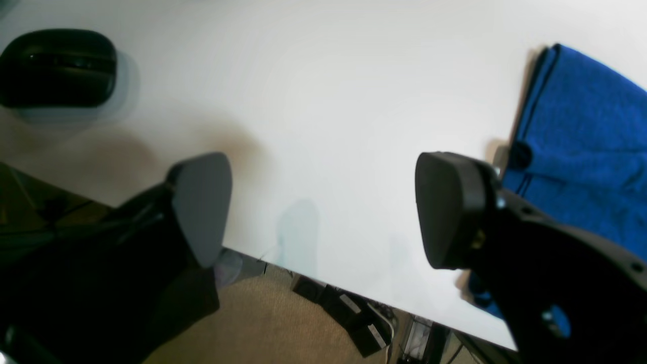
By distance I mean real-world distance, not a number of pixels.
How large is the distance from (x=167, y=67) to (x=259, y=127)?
9.4 cm

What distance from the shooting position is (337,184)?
22.3cm

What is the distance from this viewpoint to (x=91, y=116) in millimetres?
225

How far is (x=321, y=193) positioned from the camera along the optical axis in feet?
0.73

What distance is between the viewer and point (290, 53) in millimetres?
232

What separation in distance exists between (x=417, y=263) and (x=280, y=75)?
19.1cm

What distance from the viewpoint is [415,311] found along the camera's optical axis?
214 millimetres

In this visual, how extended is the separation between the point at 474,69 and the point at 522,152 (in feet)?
0.26

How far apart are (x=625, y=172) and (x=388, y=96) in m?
0.20

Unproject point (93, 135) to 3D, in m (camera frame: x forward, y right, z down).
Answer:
(0.225, -0.195, -0.041)

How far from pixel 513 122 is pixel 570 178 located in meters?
0.06

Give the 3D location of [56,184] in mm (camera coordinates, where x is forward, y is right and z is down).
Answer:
(223, -224, 0)

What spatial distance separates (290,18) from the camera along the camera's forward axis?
234 millimetres

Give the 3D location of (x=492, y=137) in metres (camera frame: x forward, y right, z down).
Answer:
(0.222, 0.133, -0.038)

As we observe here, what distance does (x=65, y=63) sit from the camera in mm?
199

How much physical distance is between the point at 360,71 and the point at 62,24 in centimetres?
25.5

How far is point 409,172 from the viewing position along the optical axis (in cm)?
22.2

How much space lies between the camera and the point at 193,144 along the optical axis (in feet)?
0.75
